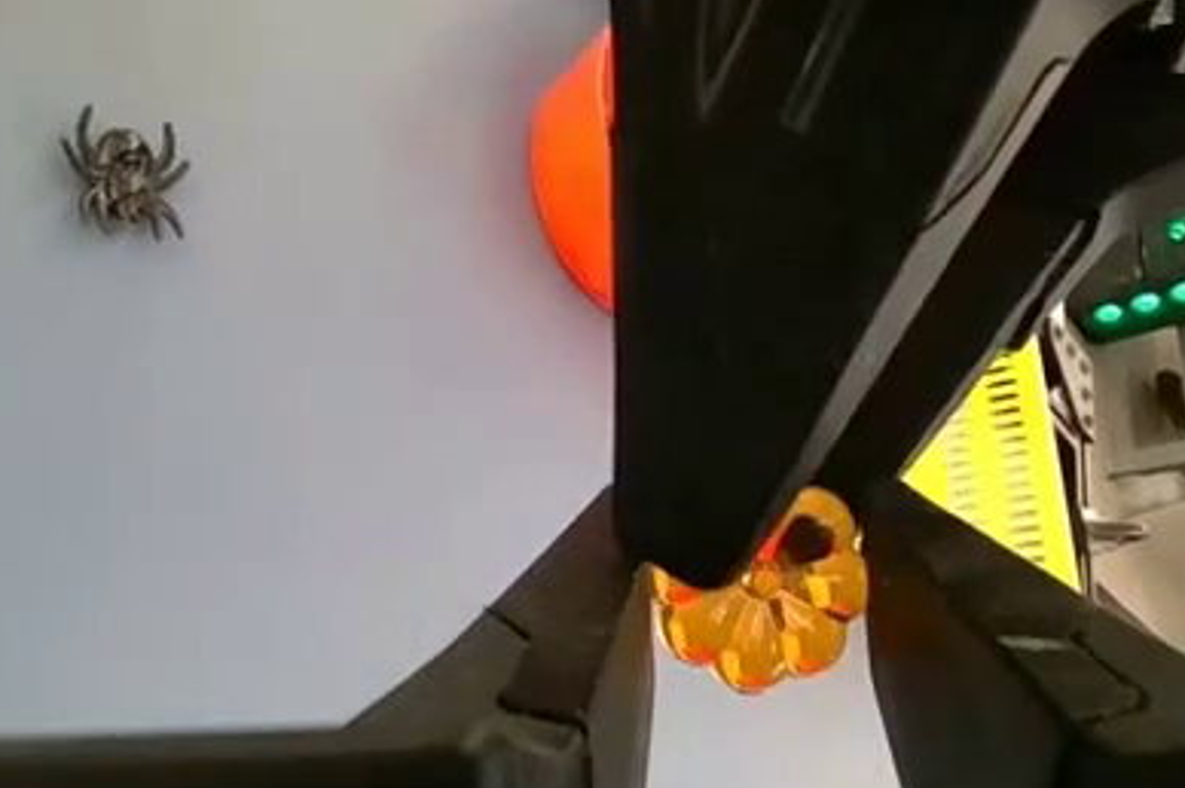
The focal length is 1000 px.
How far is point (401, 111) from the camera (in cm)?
30.2
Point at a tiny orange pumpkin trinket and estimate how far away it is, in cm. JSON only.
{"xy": [762, 609], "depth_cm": 9.8}
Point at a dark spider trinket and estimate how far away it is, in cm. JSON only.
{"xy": [126, 166], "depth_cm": 23.0}
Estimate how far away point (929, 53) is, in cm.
6.9
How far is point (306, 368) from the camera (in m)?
0.254
